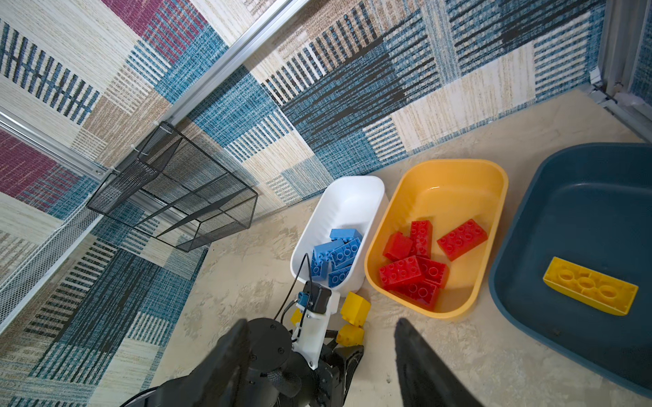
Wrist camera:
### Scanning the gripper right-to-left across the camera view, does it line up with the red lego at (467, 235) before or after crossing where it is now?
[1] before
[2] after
1

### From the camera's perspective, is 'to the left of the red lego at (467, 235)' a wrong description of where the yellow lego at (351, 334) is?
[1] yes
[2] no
2

